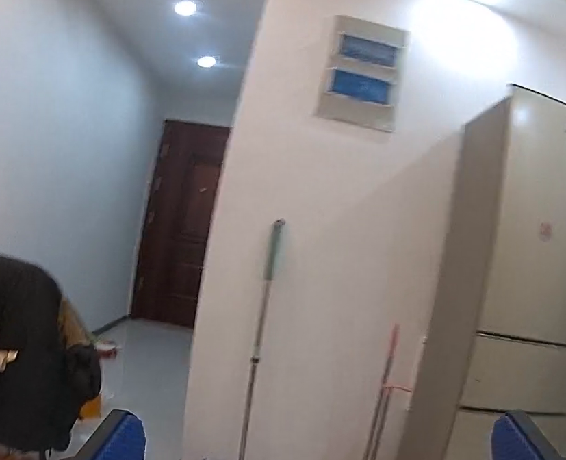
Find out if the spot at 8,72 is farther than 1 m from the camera yes
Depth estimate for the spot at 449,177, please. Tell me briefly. I'd estimate 1.67 m.
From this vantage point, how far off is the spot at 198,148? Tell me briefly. It's roughly 4.33 m from the lens.
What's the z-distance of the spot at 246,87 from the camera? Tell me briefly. It's about 1.71 m away.
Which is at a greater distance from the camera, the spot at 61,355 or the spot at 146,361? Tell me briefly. The spot at 146,361 is deeper.
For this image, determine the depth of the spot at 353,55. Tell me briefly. Approximately 1.70 m.
